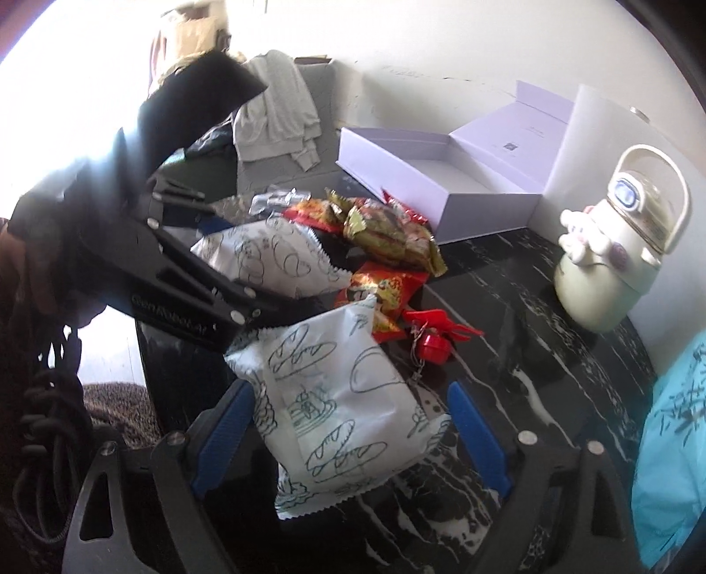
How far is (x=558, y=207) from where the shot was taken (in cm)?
27.0

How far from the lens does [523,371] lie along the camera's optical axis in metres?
0.17

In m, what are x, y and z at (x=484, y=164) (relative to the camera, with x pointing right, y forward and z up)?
(0.221, 0.366, 0.234)

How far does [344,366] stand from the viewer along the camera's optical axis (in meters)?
0.11

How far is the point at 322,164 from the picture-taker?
0.90 metres

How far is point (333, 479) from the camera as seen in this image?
0.09 m

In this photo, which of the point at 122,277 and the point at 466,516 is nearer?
the point at 122,277

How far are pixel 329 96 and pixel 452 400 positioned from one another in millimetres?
1091

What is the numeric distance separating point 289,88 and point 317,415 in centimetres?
99.0

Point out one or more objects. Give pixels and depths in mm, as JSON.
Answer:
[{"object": "small red plastic clip", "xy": [433, 336], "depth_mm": 153}]

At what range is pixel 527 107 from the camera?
357mm

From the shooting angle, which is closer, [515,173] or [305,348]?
[305,348]

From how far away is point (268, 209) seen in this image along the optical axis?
252 mm

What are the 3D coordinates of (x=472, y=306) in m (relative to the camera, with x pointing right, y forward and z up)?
(0.099, 0.205, 0.000)

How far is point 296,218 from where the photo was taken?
8.21 inches

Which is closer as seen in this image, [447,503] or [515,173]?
[447,503]

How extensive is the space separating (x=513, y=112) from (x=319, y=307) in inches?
21.79

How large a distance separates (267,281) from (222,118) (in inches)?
3.82
